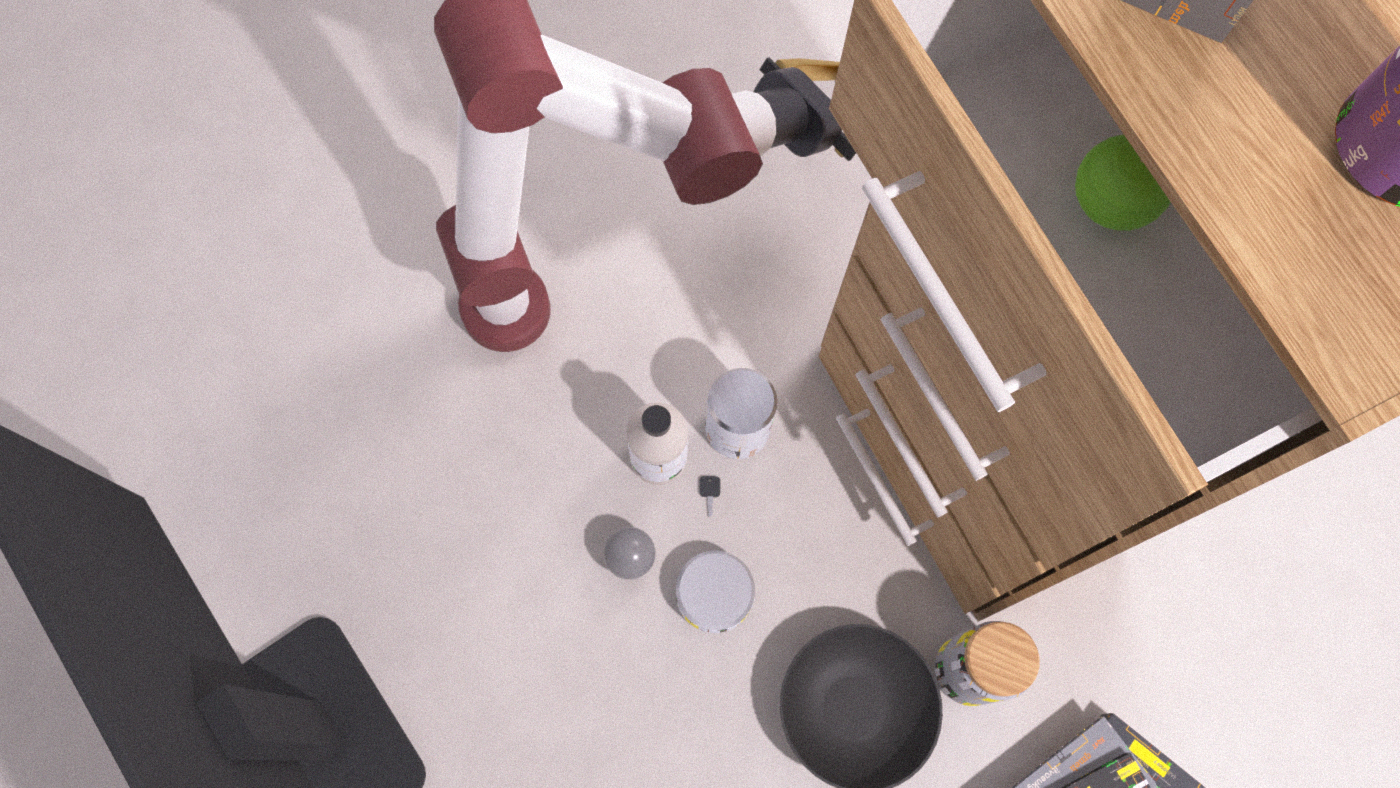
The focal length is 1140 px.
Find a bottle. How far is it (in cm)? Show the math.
Location: (657, 443)
Edge pixels: (628, 444), (687, 444)
Apparent size = 687 - 628 = 59 px
True size ≈ 6.1 cm
Distance = focal length · true size / apparent size = 1140 · 6.1 / 59 = 117.9 cm
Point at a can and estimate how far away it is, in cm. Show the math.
Location: (740, 413)
Edge pixels: (707, 410), (774, 416)
Apparent size = √((774 - 707)² + (416 - 410)²) = 67 px
True size ≈ 7.1 cm
Distance = focal length · true size / apparent size = 1140 · 7.1 / 67 = 120.8 cm
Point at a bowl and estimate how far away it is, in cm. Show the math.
Location: (861, 707)
Edge pixels: (780, 706), (941, 706)
Apparent size = 941 - 780 = 161 px
True size ≈ 16.7 cm
Distance = focal length · true size / apparent size = 1140 · 16.7 / 161 = 118.2 cm
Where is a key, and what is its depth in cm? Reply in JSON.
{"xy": [709, 490], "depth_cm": 128.5}
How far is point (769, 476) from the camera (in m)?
1.296
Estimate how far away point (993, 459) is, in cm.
92.6
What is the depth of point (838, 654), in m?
1.222
